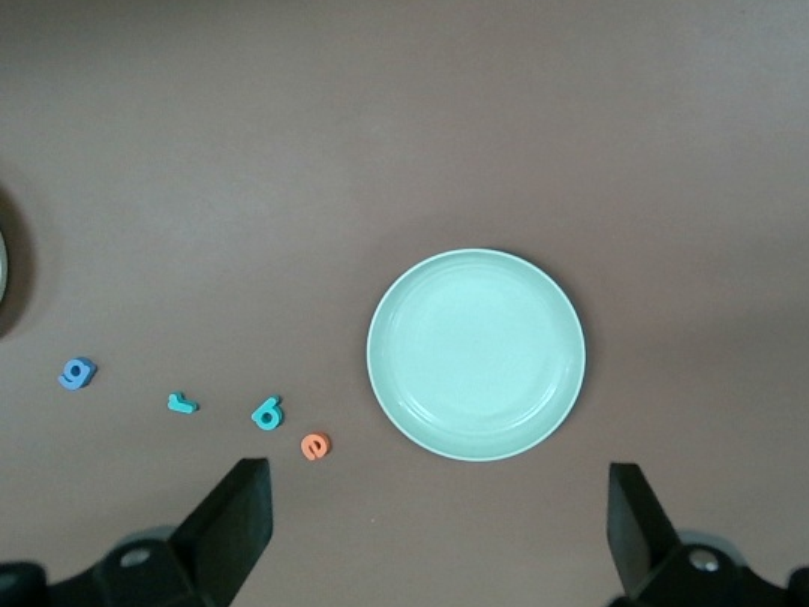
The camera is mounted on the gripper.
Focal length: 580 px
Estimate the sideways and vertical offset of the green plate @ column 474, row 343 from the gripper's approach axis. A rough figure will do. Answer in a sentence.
The alignment correction needed for the green plate @ column 474, row 343 in the gripper frame is 0.01 m to the right and 0.06 m down.
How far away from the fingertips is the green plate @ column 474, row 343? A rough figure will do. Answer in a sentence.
Distance from the claw tips to the green plate @ column 474, row 343 is estimated at 0.38 m.
